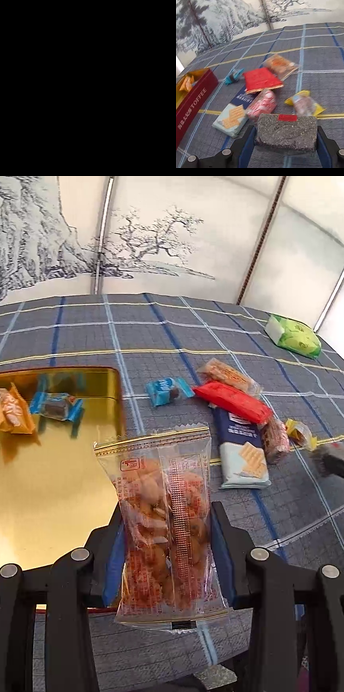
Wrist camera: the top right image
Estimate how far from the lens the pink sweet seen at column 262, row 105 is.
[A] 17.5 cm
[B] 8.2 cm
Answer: A
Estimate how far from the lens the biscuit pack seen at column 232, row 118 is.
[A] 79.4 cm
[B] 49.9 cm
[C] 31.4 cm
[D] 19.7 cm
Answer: D
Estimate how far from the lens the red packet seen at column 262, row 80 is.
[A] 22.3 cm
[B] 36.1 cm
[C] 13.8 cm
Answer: A
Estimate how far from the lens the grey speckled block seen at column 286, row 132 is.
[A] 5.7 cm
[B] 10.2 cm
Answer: B
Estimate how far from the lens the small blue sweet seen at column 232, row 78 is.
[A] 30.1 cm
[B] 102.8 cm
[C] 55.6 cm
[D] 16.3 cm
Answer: A
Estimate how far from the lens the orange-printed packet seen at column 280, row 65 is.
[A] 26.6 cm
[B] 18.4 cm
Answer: A
